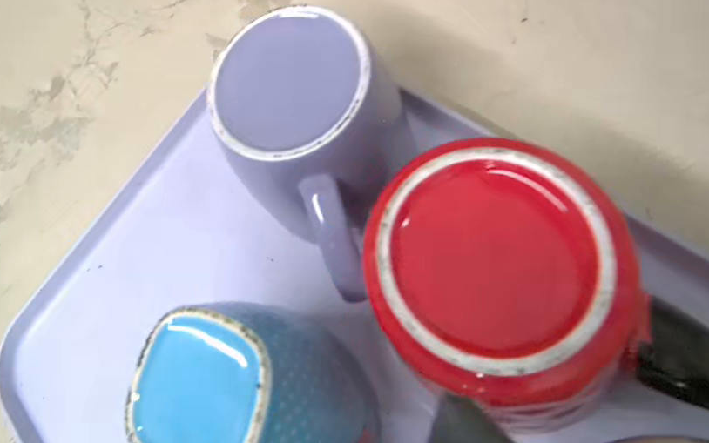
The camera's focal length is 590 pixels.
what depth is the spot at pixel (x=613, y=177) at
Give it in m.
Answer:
0.302 m
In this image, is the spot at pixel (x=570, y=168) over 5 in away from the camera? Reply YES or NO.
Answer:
YES
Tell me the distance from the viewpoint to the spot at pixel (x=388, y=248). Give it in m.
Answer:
0.219 m
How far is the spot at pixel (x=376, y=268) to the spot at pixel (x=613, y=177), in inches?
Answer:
5.4 in
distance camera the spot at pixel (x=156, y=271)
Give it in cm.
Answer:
33.1 cm
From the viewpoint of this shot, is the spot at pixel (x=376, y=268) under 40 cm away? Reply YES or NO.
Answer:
YES
